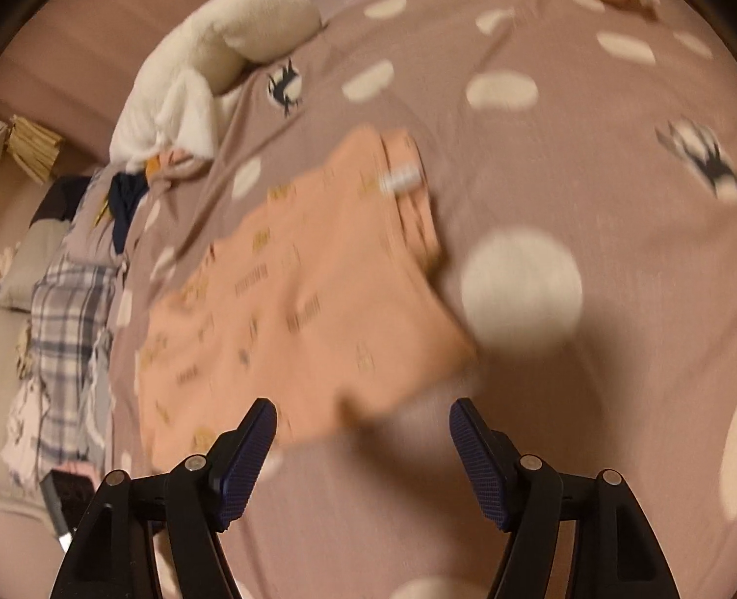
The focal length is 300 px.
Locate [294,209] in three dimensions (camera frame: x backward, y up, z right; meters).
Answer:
(-0.255, 0.080, -0.065)

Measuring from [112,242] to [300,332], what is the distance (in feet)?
2.685

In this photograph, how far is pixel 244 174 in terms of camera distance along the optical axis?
353 mm

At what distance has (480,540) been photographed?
100mm

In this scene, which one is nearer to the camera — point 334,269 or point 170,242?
point 334,269

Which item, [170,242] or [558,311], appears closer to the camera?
[558,311]

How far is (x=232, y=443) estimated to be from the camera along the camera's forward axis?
7.8 centimetres

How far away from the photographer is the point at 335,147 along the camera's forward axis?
0.889 feet

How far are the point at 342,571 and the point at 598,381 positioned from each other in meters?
0.170

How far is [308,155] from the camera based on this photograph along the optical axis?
0.289 meters

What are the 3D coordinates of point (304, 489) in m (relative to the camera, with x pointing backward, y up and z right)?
(-0.153, -0.113, -0.038)

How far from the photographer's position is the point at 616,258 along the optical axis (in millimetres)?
115

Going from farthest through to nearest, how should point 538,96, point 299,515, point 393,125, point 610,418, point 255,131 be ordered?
1. point 255,131
2. point 393,125
3. point 538,96
4. point 299,515
5. point 610,418

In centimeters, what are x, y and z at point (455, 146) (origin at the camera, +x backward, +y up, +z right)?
(-19.3, 11.1, 6.2)

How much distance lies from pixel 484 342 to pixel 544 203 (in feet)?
0.291

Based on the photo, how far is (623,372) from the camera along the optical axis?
98mm

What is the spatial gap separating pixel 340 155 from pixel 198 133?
0.308m

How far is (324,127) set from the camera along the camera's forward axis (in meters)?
0.294

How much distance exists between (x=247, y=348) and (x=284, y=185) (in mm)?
168

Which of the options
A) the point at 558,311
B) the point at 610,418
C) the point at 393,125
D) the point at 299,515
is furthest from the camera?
the point at 393,125

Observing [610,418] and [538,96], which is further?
[538,96]

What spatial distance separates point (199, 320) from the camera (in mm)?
241

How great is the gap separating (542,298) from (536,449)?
0.072 m
